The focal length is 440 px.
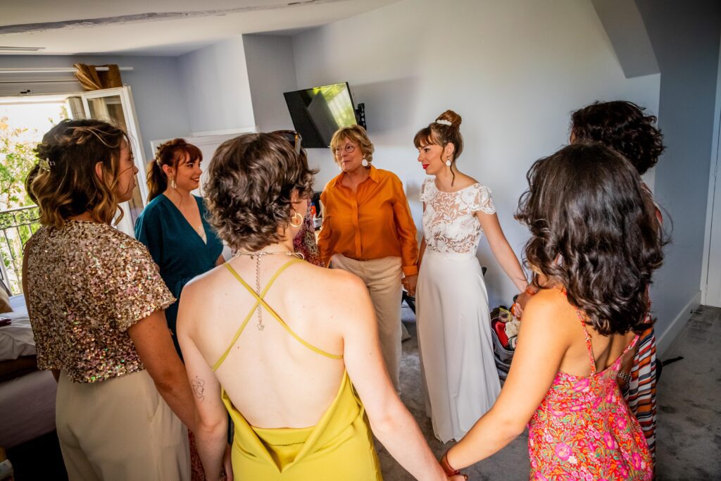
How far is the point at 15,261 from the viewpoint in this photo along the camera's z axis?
5910mm

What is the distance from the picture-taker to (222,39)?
434cm

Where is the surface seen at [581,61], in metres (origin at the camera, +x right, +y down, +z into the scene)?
(1.35, -1.09, 2.70)

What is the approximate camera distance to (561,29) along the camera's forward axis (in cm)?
275

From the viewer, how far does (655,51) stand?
2.27 meters

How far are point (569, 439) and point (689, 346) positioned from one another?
105 inches

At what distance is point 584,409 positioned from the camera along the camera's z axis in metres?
1.08

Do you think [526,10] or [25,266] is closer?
[25,266]

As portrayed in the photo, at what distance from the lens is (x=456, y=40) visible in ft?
10.8

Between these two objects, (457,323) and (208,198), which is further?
(457,323)

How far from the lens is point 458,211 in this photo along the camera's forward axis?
7.30ft

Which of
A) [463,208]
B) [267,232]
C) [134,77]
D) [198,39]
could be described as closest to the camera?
[267,232]

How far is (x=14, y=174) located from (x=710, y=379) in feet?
27.5

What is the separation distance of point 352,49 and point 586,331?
12.1 ft

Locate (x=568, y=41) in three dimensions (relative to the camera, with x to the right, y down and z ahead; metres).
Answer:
(1.28, -1.23, 2.73)

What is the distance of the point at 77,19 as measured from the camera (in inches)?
90.3

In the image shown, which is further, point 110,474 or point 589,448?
point 110,474

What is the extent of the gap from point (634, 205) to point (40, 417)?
3130 mm

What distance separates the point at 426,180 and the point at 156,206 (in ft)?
4.64

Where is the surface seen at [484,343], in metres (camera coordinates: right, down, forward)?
(0.65, 0.53, 2.30)

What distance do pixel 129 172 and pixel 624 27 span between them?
2.35 metres

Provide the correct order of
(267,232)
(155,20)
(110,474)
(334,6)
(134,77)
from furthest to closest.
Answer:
1. (134,77)
2. (334,6)
3. (155,20)
4. (110,474)
5. (267,232)

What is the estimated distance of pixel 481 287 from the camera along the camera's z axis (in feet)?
7.47
